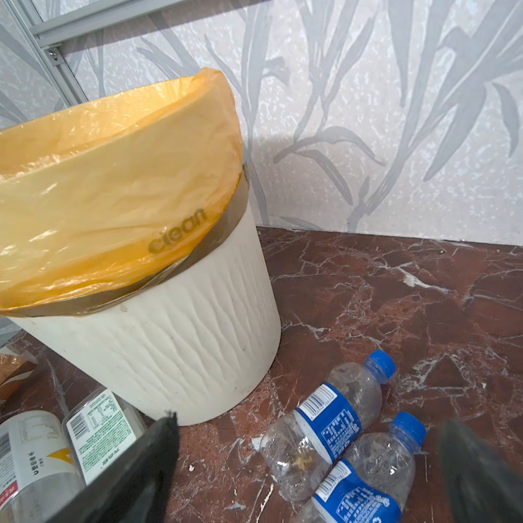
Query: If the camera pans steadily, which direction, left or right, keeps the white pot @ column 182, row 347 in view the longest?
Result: Left
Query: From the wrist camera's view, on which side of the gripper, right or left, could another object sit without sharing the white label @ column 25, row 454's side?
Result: Right
